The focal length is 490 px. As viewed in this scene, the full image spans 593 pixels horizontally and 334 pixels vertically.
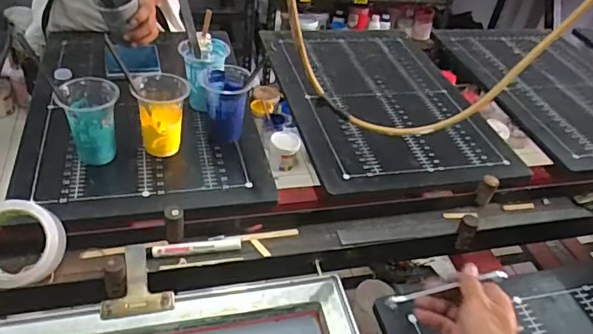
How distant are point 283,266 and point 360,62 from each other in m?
0.708

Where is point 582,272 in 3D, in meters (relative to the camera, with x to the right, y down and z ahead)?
(0.433, 0.160, 0.749)

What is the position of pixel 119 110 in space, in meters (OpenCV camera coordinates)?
(-0.315, -0.099, 0.880)

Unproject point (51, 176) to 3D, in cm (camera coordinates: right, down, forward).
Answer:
(-38.6, 1.6, 78.1)

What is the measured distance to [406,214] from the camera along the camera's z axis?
2.650ft

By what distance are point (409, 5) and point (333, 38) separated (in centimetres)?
158.9

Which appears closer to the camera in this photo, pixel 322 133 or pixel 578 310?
pixel 578 310

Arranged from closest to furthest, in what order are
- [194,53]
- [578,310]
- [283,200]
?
1. [578,310]
2. [283,200]
3. [194,53]

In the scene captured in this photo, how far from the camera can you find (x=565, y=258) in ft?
2.989

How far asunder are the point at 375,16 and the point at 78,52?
1.794 meters

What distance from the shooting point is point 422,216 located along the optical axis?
80.7cm

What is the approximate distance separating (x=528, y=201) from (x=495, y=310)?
0.444 m

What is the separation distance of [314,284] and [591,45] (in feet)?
4.513

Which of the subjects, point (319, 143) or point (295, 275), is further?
point (319, 143)

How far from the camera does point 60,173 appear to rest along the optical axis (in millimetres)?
790

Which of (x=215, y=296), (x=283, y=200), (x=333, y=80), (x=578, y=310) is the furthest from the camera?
(x=333, y=80)

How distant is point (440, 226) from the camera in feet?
2.558

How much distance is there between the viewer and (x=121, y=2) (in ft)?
2.772

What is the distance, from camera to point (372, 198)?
0.817 meters

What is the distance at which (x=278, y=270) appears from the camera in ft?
2.146

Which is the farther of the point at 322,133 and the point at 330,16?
the point at 330,16

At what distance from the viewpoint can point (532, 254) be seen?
95.3cm

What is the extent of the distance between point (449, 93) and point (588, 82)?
41.6 centimetres
